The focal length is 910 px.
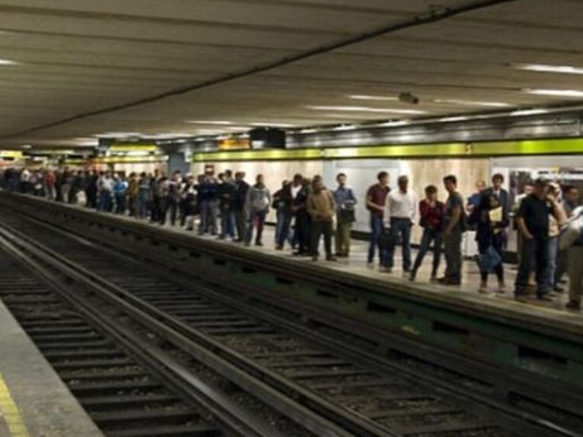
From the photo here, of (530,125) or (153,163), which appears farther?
(153,163)

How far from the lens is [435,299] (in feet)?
39.3

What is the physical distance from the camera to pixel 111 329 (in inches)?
461

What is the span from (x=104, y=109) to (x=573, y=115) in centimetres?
995

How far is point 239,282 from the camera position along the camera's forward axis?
674 inches

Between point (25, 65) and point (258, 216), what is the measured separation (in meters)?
8.86

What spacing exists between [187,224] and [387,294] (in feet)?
51.4

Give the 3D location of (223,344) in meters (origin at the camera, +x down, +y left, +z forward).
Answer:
(1.46, 0.79, 10.64)

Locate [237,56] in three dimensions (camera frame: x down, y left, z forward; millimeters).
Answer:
(-1976, 661, 11085)

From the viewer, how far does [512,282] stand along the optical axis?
47.1 feet

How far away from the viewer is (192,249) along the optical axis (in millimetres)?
21322

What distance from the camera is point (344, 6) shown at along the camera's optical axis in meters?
7.82

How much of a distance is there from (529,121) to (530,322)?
25.6 ft

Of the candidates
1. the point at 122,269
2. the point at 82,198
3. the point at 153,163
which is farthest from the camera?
the point at 82,198

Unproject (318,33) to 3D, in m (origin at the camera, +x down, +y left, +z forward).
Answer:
(-1.87, -0.27, 9.20)

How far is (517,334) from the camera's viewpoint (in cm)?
1041

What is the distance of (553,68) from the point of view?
11.2 metres

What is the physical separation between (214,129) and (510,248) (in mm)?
11226

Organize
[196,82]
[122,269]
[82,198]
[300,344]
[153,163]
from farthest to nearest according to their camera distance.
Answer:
[82,198]
[153,163]
[122,269]
[196,82]
[300,344]

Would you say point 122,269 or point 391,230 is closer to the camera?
point 391,230

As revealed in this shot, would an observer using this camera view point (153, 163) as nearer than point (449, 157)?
No

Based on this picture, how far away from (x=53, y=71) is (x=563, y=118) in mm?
8837

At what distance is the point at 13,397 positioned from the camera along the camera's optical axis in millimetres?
6480
